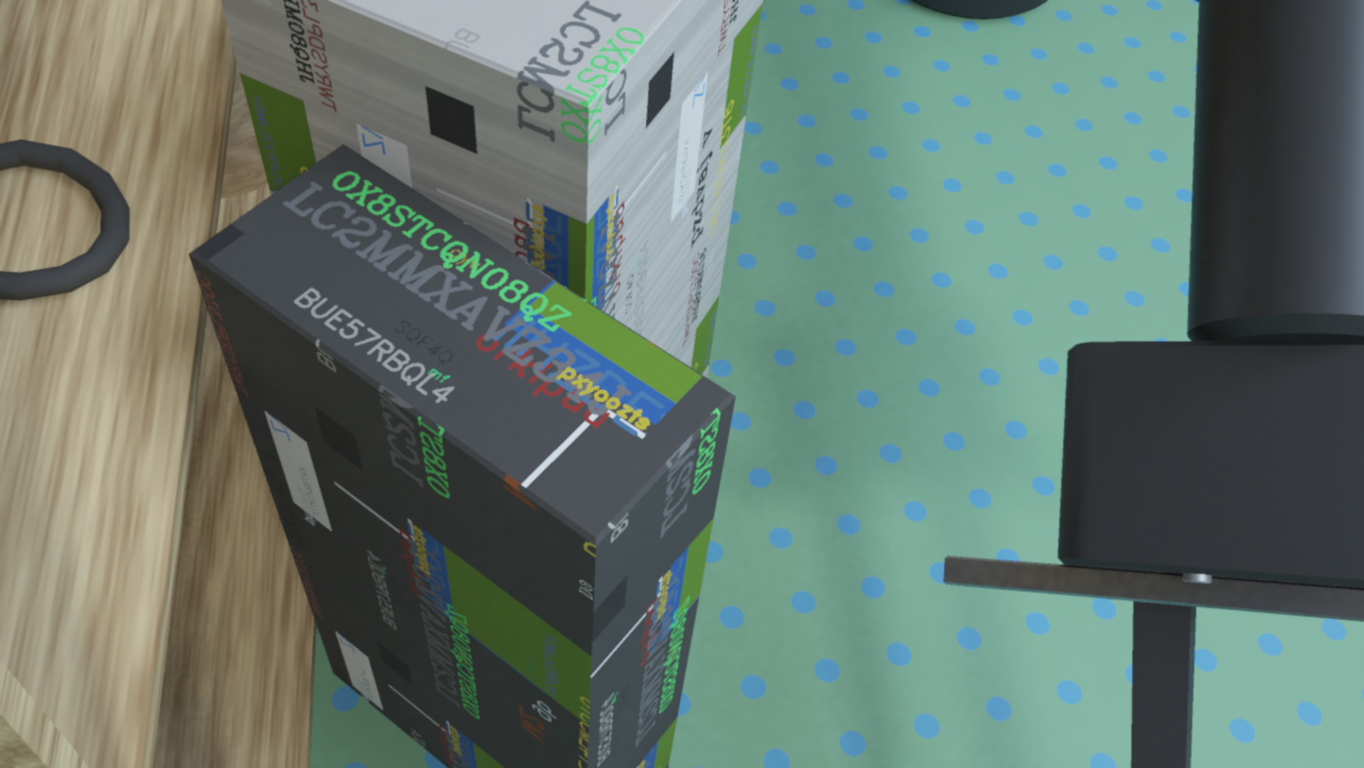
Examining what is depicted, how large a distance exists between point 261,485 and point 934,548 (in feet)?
0.703

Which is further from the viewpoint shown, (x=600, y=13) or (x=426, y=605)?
(x=426, y=605)

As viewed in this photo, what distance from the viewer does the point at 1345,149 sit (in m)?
0.232

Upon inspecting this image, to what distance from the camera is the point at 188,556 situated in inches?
15.25

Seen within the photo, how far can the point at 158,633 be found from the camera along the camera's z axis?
0.712 ft

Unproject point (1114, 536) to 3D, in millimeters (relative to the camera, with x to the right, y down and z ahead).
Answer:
(83, 29, 247)

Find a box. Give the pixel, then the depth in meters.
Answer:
(470,473), 0.213 meters

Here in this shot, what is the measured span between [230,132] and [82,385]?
0.230 metres

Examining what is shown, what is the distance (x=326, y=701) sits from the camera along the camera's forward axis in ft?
1.212

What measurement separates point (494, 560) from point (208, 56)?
0.152 metres

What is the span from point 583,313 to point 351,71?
0.061 metres

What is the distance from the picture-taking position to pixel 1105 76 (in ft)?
1.847

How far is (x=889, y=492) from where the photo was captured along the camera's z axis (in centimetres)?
42.6

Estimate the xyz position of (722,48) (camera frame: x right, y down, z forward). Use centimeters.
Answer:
(0.8, -6.8, 26.1)

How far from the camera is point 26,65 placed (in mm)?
297

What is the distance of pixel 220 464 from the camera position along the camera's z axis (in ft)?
1.336

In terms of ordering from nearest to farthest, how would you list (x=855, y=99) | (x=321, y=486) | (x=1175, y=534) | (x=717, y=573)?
(x=1175, y=534) → (x=321, y=486) → (x=717, y=573) → (x=855, y=99)

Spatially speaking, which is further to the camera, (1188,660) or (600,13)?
(1188,660)
